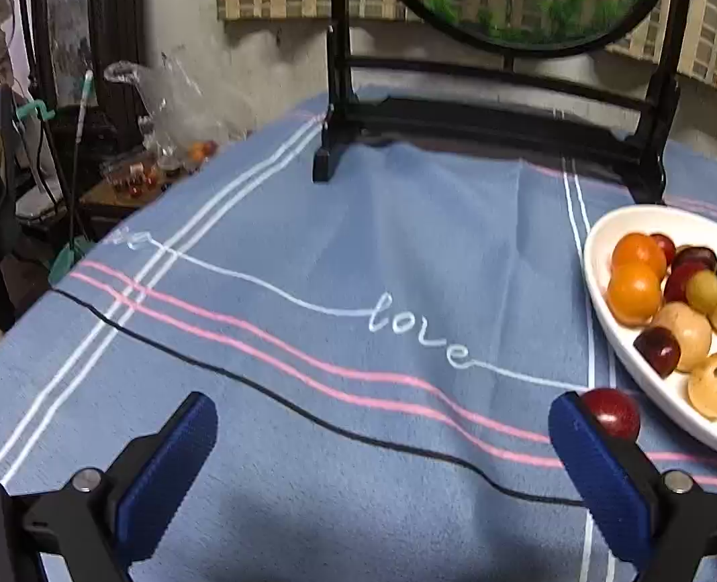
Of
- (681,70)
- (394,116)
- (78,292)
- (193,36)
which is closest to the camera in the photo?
(78,292)

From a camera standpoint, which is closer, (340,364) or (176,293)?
(340,364)

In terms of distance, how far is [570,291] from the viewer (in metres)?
0.252

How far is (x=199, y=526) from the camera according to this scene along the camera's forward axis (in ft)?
0.501

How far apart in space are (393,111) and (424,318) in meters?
0.263

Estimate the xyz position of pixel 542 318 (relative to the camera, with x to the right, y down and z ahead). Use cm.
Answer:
(11.4, 1.8, 24.0)

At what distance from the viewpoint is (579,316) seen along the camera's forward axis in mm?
237

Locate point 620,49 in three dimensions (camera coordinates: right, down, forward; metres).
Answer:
(0.576, -0.534, 0.662)

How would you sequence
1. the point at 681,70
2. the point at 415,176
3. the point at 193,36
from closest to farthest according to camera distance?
the point at 415,176
the point at 681,70
the point at 193,36

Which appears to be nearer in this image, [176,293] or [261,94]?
[176,293]

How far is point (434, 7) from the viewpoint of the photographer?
0.319m

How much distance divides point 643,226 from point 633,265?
0.095m

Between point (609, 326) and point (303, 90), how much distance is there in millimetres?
1134

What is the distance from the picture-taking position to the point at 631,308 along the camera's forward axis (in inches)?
8.40

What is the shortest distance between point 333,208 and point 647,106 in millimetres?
334

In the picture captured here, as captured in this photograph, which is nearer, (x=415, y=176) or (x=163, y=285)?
(x=163, y=285)

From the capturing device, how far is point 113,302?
0.248 meters

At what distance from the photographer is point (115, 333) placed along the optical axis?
0.231 metres

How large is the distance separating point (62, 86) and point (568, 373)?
1.726m

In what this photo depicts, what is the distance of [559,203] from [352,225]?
19.7 cm

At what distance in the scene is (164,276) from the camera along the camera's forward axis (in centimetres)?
26.5

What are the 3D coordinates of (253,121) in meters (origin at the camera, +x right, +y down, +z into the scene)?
(-0.343, -0.540, 1.219)

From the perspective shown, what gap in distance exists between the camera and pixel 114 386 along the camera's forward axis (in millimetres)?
204
